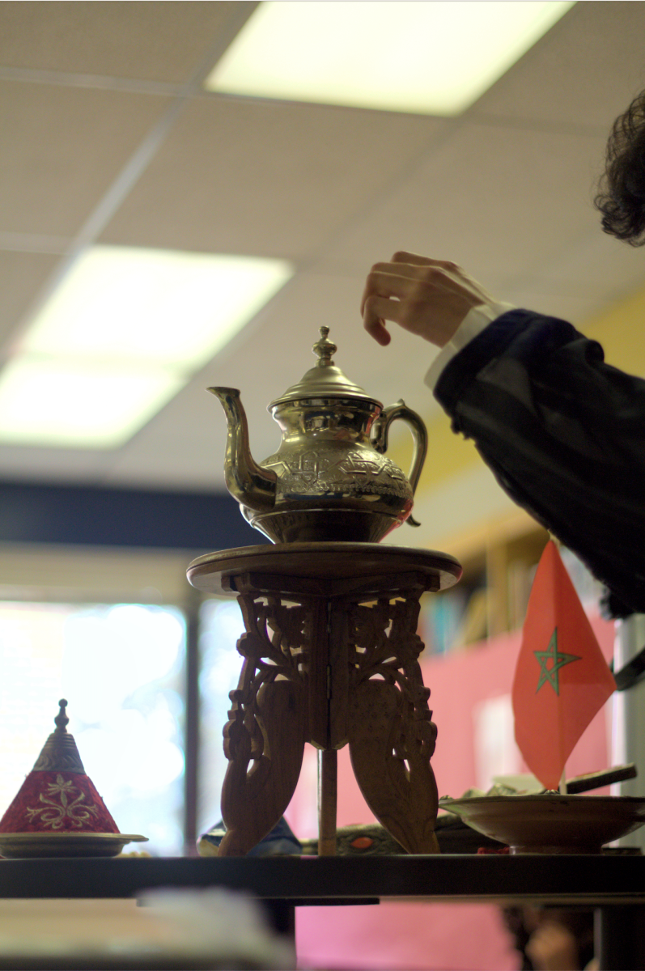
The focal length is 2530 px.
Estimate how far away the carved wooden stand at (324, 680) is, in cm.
273.2
